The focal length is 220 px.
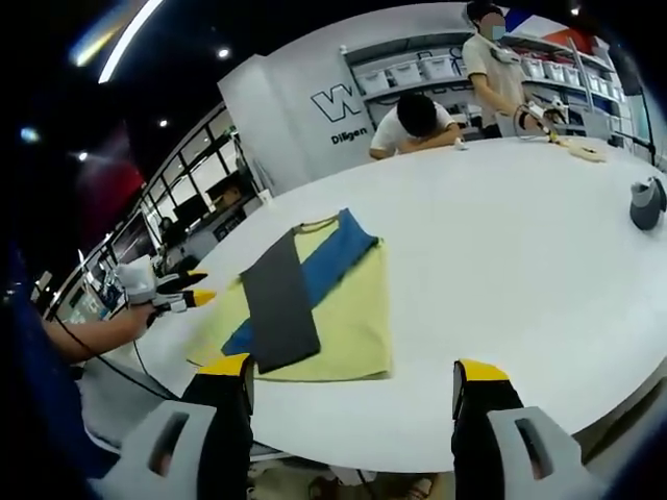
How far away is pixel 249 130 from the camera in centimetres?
234.4

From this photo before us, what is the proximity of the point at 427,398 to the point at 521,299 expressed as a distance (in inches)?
5.81

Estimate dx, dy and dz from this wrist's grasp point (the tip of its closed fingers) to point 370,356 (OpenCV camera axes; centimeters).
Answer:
(1.5, 4.4, 8.3)

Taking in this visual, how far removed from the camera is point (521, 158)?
19.82 inches

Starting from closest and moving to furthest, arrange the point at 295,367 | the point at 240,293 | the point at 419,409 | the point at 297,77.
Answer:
1. the point at 419,409
2. the point at 295,367
3. the point at 240,293
4. the point at 297,77

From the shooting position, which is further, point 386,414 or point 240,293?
point 240,293

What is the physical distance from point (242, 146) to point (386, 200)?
269.4 cm

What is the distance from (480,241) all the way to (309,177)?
2.73 metres

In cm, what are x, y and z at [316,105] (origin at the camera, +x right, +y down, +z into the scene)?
(-36.9, -199.1, 231.6)

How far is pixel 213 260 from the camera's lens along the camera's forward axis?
75.2 centimetres

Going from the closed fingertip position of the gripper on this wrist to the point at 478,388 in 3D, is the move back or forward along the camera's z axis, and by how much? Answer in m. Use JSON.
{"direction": "back", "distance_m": 0.060}

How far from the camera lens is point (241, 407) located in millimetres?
71

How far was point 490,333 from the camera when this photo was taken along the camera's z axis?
0.17 m

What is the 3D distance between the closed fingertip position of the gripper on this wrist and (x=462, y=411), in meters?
0.07

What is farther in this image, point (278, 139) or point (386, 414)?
point (278, 139)

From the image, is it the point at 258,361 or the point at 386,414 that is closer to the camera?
the point at 386,414

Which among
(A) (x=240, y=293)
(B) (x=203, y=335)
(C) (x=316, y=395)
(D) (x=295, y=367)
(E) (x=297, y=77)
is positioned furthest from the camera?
(E) (x=297, y=77)

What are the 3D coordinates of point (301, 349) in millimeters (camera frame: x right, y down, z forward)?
(-53, 109, 250)

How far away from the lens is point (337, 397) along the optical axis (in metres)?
0.18

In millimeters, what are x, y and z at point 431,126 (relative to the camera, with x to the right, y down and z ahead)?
(453, -697, 932)

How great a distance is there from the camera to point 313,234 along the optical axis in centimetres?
53.8

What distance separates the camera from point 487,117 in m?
0.90

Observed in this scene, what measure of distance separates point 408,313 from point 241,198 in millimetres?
2830

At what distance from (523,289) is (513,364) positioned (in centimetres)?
9.7

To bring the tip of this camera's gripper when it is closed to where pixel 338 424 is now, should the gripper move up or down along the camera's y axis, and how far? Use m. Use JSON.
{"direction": "down", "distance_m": 0.093}

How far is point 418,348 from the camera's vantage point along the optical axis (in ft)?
0.65

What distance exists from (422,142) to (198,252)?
2.57 meters
